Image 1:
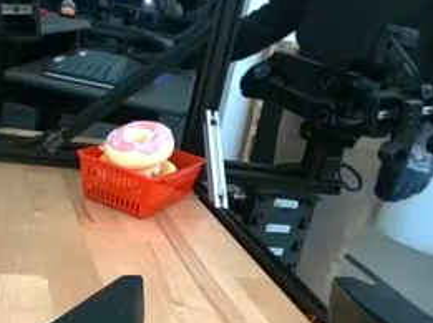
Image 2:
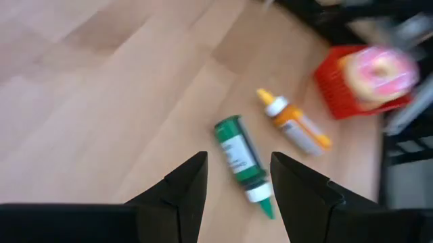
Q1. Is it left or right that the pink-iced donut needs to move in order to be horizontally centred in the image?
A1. Left.

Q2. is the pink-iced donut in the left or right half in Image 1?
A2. Left.

